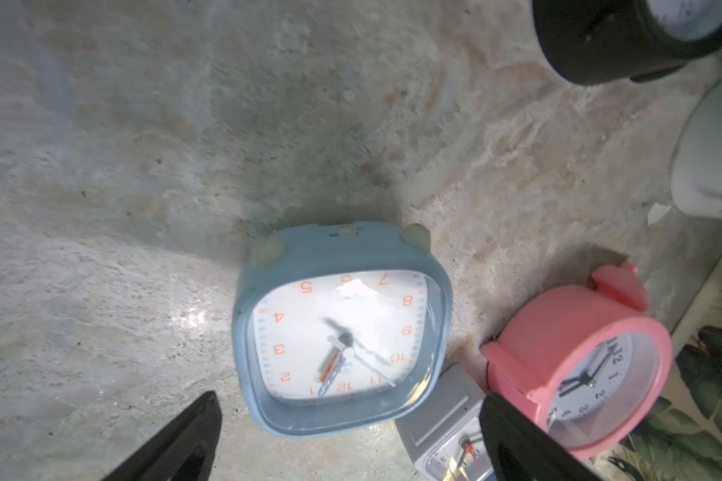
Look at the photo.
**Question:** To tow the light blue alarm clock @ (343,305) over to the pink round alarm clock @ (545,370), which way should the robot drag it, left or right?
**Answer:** right

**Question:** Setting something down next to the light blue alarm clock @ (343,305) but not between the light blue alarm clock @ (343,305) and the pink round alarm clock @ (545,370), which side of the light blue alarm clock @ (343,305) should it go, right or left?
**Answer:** left

